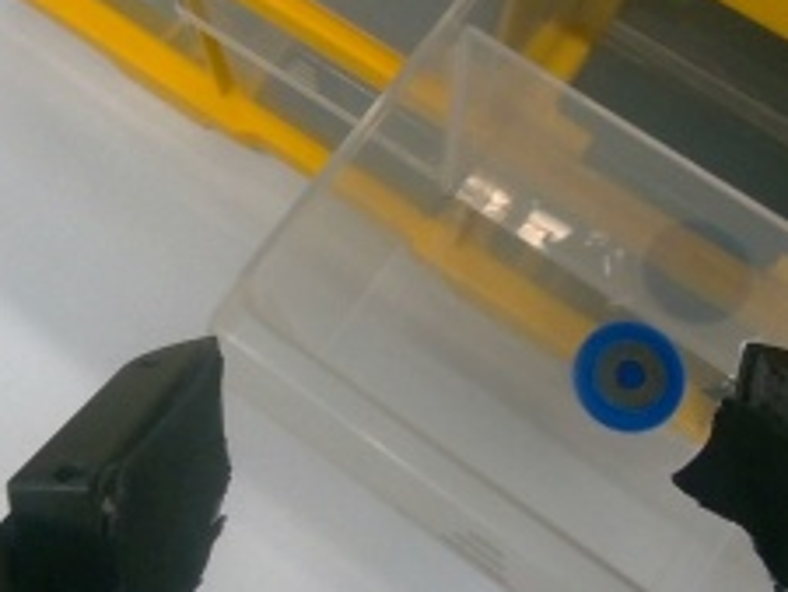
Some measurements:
Q: will need to grip the blue washer, how wide is it
(in cm) No need to be exact.
A: 3cm, roughly.
